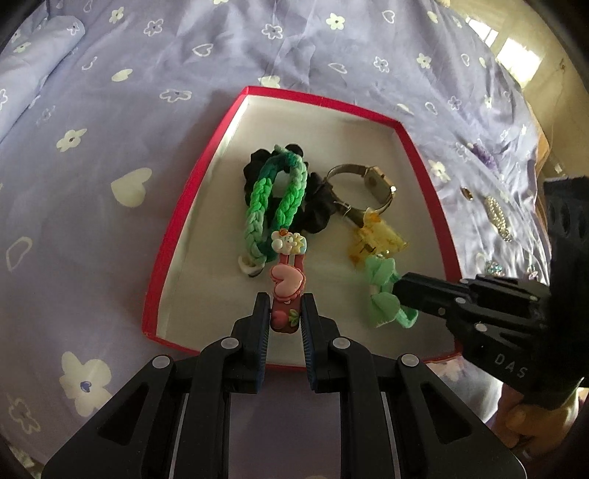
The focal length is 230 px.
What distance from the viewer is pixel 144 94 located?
0.204 m

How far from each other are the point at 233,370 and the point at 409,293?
11.0 centimetres

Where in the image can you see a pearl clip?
(499, 217)

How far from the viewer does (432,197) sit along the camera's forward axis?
182 millimetres

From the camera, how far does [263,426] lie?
85mm

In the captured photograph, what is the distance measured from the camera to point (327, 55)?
1.048ft

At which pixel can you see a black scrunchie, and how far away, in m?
(317,214), 0.154 m

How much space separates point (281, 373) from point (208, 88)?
0.314 meters

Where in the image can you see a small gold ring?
(466,193)

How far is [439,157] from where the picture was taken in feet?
0.905

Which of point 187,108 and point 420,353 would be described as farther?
point 187,108

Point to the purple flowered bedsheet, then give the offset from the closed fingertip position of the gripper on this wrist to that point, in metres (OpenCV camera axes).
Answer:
[110,129], offset (-0.188, -0.157, 0.040)

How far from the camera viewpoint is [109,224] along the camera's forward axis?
0.130m

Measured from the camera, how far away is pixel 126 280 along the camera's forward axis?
11.6cm

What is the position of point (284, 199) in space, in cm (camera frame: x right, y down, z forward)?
(0.0, -2.8, 14.6)

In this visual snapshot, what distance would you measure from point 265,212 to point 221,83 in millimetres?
233

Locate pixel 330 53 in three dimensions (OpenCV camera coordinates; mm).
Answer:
(90, -367, 322)

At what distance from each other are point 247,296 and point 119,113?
256 mm

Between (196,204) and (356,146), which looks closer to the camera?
(196,204)

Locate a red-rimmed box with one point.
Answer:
(173, 221)

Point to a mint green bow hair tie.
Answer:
[383, 291]

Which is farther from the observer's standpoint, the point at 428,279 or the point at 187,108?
the point at 187,108

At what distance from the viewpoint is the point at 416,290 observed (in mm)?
120
